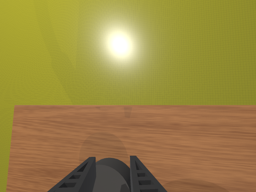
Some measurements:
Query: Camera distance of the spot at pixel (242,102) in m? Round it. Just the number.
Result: 0.72
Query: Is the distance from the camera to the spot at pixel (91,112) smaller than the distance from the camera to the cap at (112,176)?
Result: no
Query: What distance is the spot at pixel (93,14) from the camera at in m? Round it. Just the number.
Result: 1.00
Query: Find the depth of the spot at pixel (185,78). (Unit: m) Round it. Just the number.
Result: 0.80
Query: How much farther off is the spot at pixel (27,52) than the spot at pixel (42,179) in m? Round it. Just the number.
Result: 0.92
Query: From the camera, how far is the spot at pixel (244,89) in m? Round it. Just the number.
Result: 0.73
